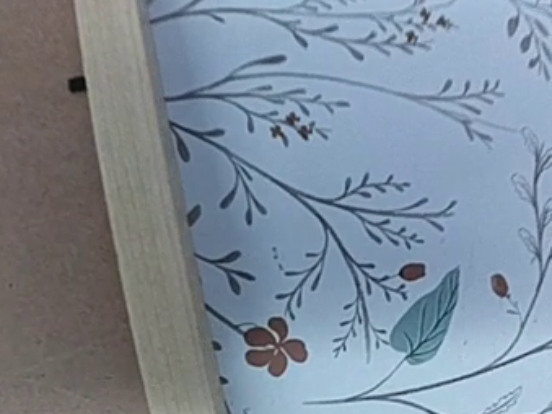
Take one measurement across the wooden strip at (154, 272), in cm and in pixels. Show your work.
Physical size ≈ 2.1 cm
Edges: (122, 279), (194, 265)
Size in pixels = √((194 − 122)² + (279 − 265)²) = 73 px
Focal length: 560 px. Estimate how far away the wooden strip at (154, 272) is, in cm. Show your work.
Distance = focal length × physical size / size in pixels = 560 × 2.1 / 73 = 16.1 cm
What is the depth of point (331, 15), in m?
0.166
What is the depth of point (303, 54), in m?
0.167
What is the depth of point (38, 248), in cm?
15.8
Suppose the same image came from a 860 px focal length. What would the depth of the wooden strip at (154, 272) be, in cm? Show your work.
Distance = focal length × physical size / size in pixels = 860 × 2.1 / 73 = 24.7 cm
